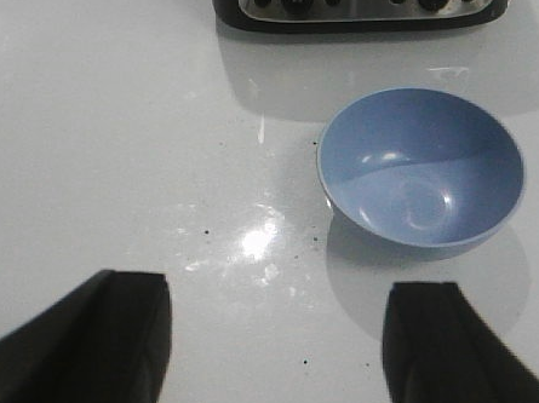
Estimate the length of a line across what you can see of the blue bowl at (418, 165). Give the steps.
Actual size ≈ 13.3 cm
Opposite edges: (326, 127), (515, 207)
Apparent size = √((515 - 326)² + (207 - 127)²) = 205 px
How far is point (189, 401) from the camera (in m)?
0.356
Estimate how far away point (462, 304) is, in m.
0.104
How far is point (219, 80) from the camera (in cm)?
52.2
